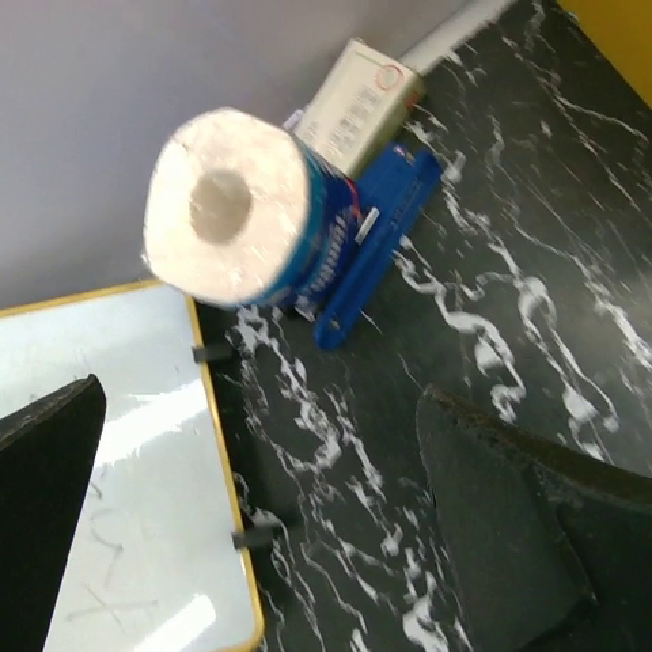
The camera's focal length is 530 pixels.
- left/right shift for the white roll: 1.8 centimeters to the left
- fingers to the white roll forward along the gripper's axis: 16.4 centimeters
